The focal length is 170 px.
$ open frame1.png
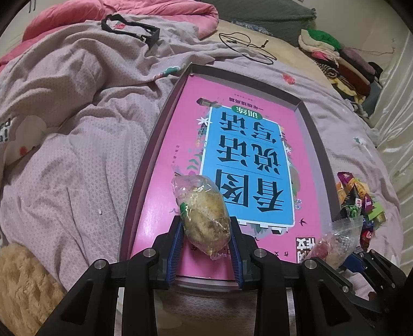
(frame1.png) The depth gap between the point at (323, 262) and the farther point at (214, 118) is 6.4 inches.
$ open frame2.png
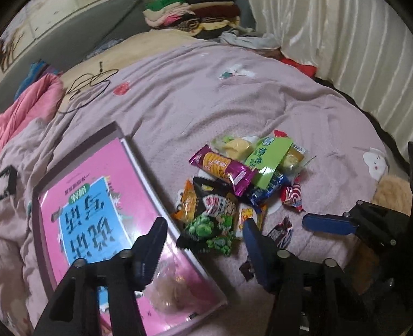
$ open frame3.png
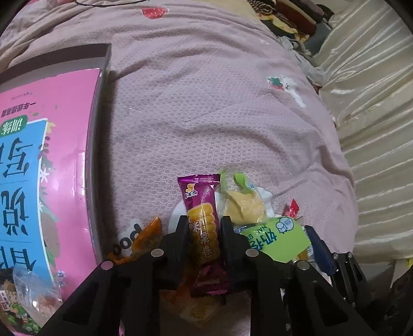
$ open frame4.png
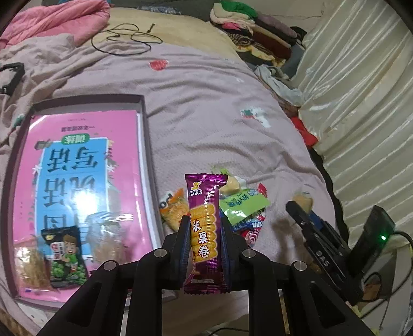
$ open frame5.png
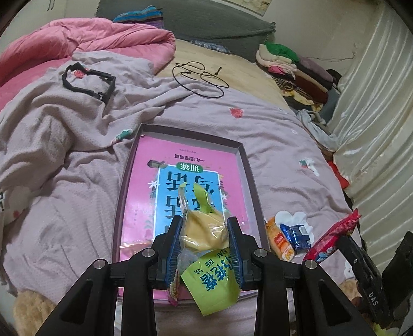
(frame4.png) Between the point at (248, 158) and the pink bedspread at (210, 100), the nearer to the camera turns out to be the point at (248, 158).
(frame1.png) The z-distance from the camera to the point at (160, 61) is 10.3 inches.
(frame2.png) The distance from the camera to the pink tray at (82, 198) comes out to 7.9 inches.
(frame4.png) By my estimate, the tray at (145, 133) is 9.1 inches from the camera.
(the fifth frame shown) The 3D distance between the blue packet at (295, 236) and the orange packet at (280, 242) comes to 1.7 inches.
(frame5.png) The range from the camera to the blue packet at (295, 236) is 10.7 inches.
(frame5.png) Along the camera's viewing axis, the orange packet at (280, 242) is 10.1 inches out.
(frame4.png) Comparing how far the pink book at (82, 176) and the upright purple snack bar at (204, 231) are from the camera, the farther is the pink book.
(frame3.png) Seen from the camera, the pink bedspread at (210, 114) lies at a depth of 6.3 inches.
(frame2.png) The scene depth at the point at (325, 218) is 4.9 inches.
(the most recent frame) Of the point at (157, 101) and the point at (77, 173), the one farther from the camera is the point at (157, 101).
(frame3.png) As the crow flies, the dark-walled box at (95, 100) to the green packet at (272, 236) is 6.8 inches.
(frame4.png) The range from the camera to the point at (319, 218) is 8.4 inches.
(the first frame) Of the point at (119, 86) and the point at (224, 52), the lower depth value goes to the point at (119, 86).
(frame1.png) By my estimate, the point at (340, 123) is 13.8 inches from the camera.
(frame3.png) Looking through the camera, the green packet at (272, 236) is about 4.6 inches away.
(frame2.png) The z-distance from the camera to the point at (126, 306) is 1.6 inches.
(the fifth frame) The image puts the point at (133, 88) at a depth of 15.7 inches.
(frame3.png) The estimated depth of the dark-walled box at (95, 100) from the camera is 3.9 inches.
